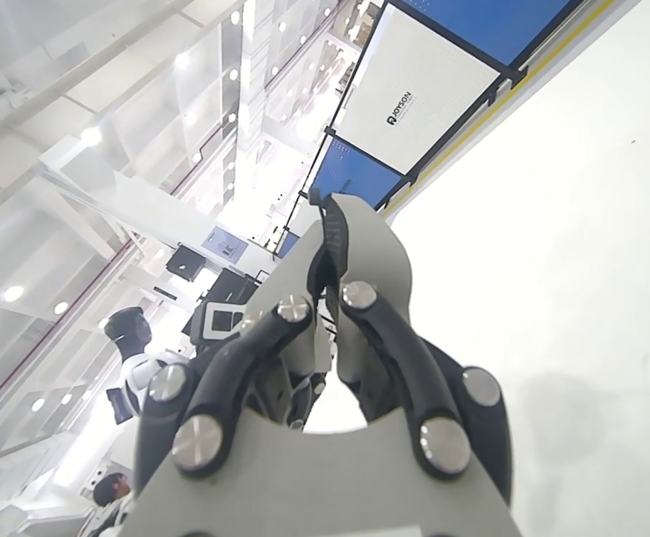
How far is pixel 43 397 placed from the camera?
683.3cm

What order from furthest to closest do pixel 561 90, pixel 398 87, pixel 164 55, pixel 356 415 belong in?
pixel 164 55, pixel 398 87, pixel 356 415, pixel 561 90

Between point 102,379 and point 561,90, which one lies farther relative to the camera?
point 102,379

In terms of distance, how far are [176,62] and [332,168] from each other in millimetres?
4518

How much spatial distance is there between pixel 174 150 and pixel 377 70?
590.9 centimetres

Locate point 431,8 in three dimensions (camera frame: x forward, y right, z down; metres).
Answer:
(1.769, 0.676, -1.620)

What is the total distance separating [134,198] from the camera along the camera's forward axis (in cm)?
478.8

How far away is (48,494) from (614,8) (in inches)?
374.61

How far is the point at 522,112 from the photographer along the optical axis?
42.0 centimetres

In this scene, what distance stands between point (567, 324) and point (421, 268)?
0.907 ft

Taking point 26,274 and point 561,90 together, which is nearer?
point 561,90

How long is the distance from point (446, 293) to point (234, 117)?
8.201 metres

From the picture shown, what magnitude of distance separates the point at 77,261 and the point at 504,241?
791.4 cm

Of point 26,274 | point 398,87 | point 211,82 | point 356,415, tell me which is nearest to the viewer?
point 356,415

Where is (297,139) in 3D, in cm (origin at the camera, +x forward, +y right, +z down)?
(730.3, -57.7, -310.2)

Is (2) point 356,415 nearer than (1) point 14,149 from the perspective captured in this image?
Yes

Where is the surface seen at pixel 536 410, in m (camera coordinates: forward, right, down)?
(0.223, 0.142, 0.092)

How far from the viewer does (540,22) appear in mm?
1609

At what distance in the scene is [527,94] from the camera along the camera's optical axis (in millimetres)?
1669

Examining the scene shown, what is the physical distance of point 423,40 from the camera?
193.9 centimetres

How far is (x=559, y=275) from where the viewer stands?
0.828ft

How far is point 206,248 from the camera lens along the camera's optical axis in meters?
4.904

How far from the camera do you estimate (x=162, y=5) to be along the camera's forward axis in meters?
5.109
